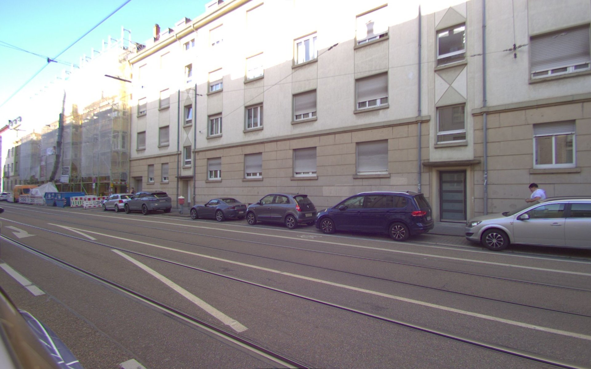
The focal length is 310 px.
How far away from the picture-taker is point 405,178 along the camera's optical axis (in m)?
14.1

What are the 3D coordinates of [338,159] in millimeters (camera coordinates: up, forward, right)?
(1247, 16274, 2536)

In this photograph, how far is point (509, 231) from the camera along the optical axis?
27.6 ft

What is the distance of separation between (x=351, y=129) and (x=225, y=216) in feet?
26.1

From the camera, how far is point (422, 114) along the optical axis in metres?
13.7

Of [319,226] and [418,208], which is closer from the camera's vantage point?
[418,208]

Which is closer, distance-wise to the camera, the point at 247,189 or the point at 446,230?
the point at 446,230

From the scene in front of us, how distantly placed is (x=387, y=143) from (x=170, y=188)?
19.0 metres

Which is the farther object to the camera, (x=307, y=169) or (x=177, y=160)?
(x=177, y=160)

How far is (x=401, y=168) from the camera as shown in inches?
559

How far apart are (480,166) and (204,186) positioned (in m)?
18.0

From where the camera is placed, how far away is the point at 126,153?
31.6m

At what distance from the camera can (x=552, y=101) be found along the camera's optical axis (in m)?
10.9

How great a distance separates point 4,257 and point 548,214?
14.2m

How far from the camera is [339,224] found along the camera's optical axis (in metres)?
11.6

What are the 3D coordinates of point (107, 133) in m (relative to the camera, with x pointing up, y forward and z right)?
(4.84, 30.44, -18.14)

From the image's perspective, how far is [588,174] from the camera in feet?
33.9

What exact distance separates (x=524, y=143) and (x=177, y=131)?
77.7 feet

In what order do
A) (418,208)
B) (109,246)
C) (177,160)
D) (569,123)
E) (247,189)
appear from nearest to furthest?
(109,246) → (418,208) → (569,123) → (247,189) → (177,160)

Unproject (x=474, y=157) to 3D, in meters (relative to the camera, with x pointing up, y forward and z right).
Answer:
(1.03, 12.43, 7.45)

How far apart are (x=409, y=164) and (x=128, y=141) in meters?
27.9

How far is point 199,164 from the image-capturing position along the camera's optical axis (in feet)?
78.6

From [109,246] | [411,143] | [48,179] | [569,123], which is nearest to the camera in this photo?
[109,246]
